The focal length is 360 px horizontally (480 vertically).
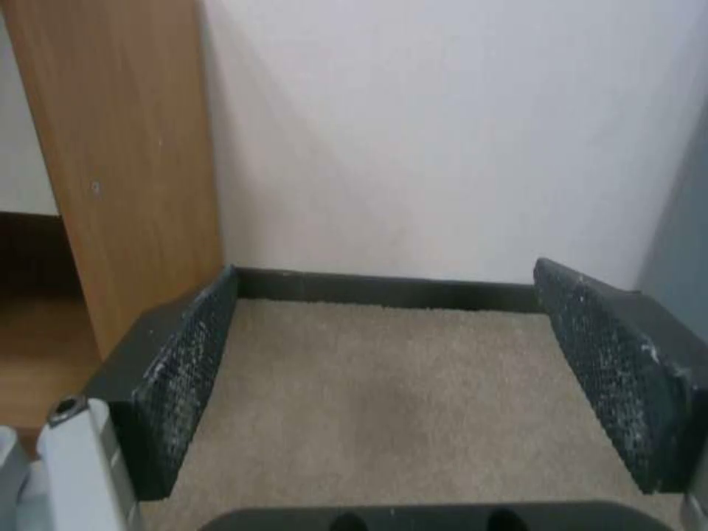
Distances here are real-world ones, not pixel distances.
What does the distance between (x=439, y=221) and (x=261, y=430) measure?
0.440 m

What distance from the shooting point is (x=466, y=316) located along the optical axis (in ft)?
2.577

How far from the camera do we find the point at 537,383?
0.670 m

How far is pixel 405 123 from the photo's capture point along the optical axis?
640 mm

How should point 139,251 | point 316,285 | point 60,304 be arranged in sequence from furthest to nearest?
point 316,285
point 60,304
point 139,251

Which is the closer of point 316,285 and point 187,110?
point 187,110

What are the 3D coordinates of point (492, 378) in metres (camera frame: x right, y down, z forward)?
(0.261, 0.153, 0.665)

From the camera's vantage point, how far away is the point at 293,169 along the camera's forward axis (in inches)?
26.32

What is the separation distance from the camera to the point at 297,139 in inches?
25.51

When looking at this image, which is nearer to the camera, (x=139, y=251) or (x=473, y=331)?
(x=139, y=251)

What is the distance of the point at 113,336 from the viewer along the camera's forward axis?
0.392m

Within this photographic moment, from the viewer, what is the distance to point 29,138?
0.969 ft

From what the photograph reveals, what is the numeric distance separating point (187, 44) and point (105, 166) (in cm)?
23.8

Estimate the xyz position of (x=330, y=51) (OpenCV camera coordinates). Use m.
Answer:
(-0.038, -0.274, 0.592)

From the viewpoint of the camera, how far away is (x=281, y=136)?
0.644 m

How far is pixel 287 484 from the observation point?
482 millimetres

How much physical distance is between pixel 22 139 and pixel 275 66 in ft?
1.245

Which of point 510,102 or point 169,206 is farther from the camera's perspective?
point 510,102

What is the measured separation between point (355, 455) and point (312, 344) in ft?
0.656

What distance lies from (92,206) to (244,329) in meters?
0.368

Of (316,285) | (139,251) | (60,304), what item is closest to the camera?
(139,251)

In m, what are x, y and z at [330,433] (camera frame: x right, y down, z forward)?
(-0.035, 0.187, 0.543)

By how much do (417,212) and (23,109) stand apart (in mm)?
578
